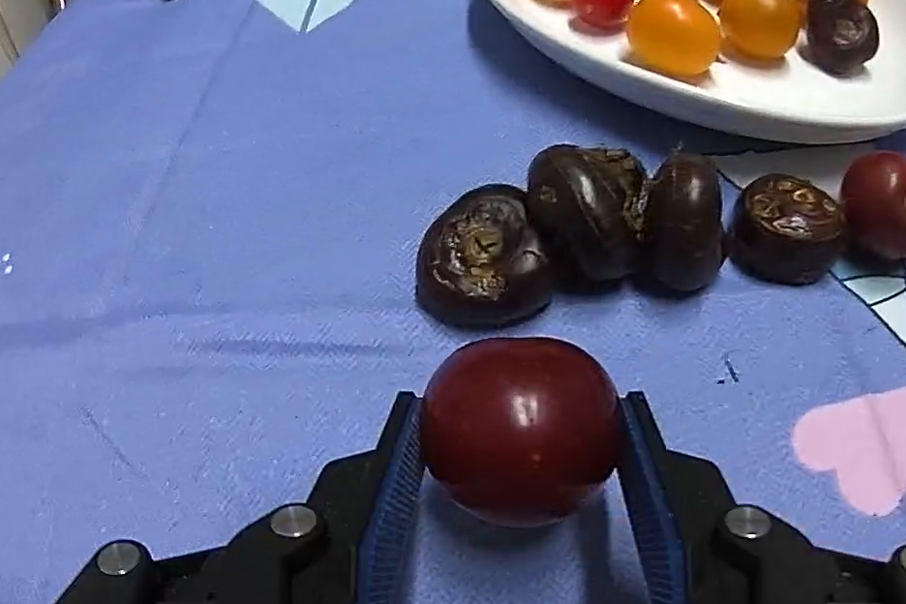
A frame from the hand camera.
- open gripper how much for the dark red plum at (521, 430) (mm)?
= 37
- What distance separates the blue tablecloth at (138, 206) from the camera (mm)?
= 205
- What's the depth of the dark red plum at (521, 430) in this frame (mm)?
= 98
